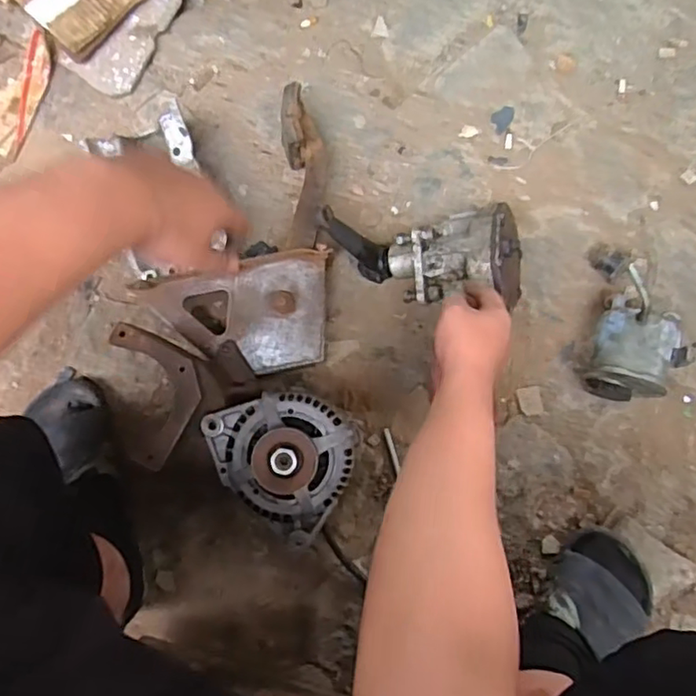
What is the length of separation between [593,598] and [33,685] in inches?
21.18

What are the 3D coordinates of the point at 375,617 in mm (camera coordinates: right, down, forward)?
(18, 179, 403)

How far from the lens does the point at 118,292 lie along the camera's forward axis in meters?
0.797

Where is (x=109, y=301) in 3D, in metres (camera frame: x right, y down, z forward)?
(-0.313, -0.061, 0.795)

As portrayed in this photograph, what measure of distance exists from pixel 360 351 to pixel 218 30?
49.3cm

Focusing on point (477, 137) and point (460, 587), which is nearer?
point (460, 587)

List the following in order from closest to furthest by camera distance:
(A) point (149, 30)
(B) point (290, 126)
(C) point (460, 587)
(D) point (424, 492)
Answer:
(C) point (460, 587) < (D) point (424, 492) < (B) point (290, 126) < (A) point (149, 30)

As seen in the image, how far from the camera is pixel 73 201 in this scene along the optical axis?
32.7 centimetres

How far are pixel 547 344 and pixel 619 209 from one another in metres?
0.216

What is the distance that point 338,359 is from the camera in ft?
2.574

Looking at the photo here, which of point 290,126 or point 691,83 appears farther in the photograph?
point 691,83

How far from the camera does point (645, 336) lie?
68.8cm

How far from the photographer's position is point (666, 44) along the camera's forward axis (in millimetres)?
840

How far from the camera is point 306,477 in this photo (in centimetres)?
59.3

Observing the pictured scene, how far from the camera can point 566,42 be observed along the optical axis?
32.98 inches

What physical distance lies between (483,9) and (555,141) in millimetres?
216

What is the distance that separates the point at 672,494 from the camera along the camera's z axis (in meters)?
0.744

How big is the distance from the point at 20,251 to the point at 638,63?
85.5cm

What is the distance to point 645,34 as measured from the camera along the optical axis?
84.0cm

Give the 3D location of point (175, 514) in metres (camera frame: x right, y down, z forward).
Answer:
(-0.212, 0.205, 0.745)

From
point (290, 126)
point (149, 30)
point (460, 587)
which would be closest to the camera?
point (460, 587)

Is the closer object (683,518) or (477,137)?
(683,518)

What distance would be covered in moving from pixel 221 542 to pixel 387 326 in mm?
341
